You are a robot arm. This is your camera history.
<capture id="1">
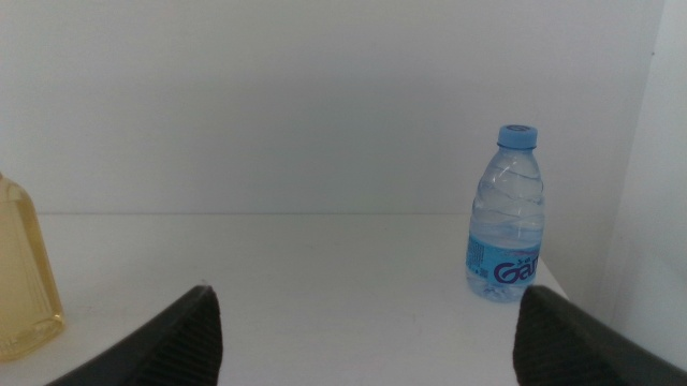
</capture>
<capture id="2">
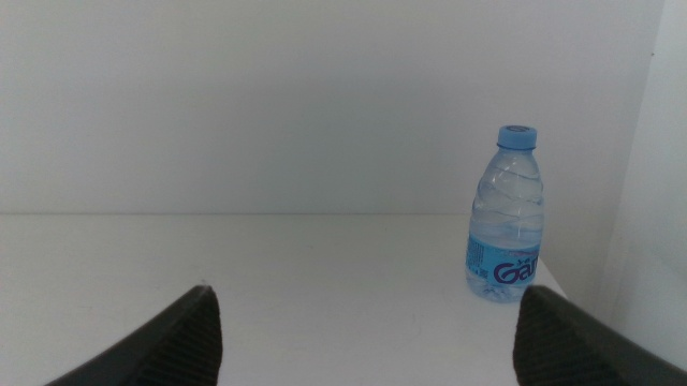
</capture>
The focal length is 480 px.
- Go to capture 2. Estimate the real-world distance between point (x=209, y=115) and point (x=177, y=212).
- The real-world distance between point (x=209, y=115) and point (x=177, y=212) is approximately 14.8cm.
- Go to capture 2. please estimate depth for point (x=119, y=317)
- The camera sees point (x=119, y=317) at a depth of 43.6cm.
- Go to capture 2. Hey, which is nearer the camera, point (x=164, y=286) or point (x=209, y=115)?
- Of point (x=164, y=286) and point (x=209, y=115), nearest the camera position is point (x=164, y=286).
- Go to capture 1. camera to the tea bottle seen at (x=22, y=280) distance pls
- The distance from the camera to the tea bottle seen at (x=22, y=280) is 38.9cm.
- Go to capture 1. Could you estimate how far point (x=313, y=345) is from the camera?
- The estimated depth of point (x=313, y=345) from the camera is 40.2cm.
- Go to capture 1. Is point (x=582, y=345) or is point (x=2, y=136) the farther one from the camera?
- As for point (x=582, y=345) and point (x=2, y=136), the farther away is point (x=2, y=136).
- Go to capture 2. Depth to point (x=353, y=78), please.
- Relative to the camera, point (x=353, y=78) sits at a depth of 59.3cm.
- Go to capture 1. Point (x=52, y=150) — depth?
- From where the picture was taken, point (x=52, y=150) is about 63.9cm away.
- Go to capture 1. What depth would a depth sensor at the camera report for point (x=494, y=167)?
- The depth of point (x=494, y=167) is 44.5cm.
